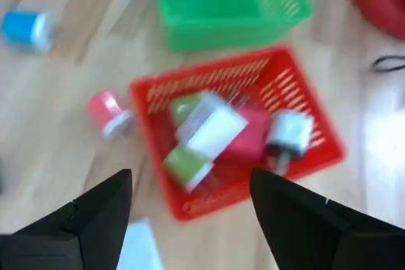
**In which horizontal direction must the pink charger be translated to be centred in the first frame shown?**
right

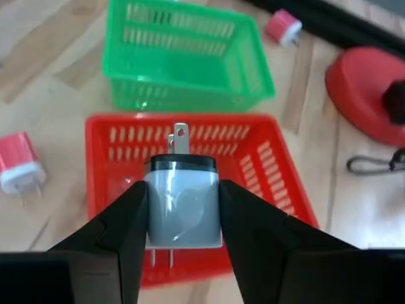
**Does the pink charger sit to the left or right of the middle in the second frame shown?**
right

